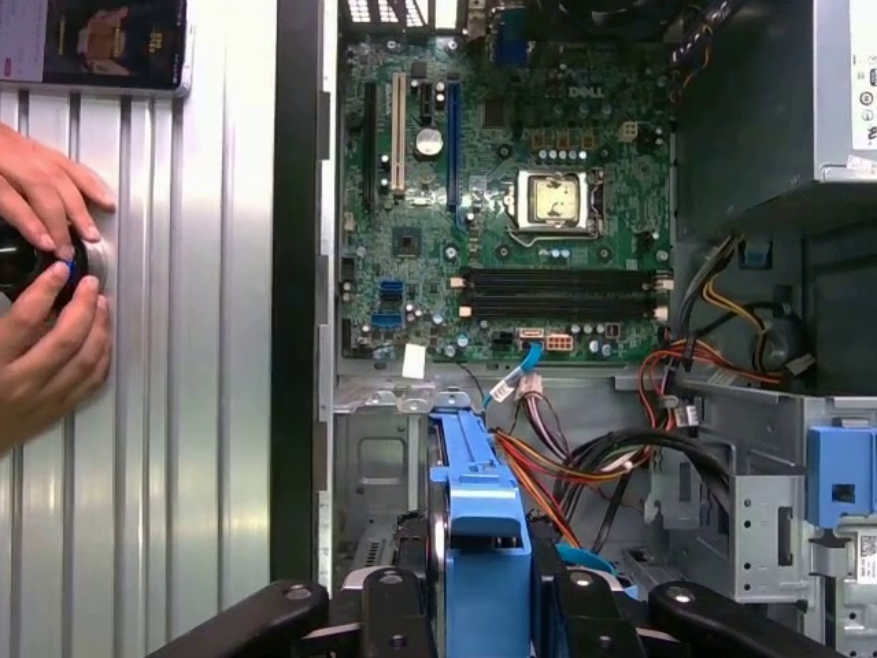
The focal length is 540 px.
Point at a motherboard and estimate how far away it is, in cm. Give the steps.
Position in the image: (507, 165)
Endpoints: (503, 361), (507, 44)
Span in the image = sqrt((507 - 503)^2 + (361 - 44)^2) = 317 px
Physical span: about 23.6 cm
Depth = focal length * physical span / span in the image = 540 * 23.6 / 317 = 40.2 cm
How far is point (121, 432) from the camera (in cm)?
41.8
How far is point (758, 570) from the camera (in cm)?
25.8
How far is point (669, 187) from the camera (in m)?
0.410
